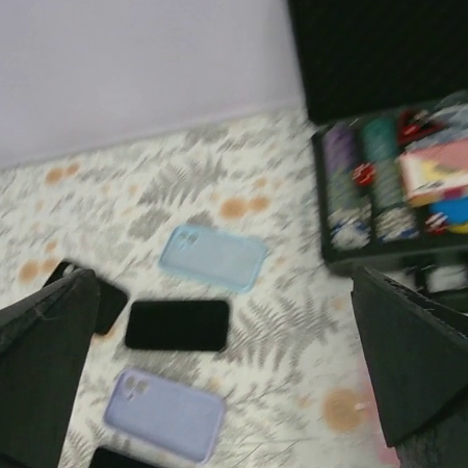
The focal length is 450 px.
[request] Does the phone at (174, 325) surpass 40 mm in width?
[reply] Yes
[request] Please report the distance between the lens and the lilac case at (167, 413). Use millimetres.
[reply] 541 mm
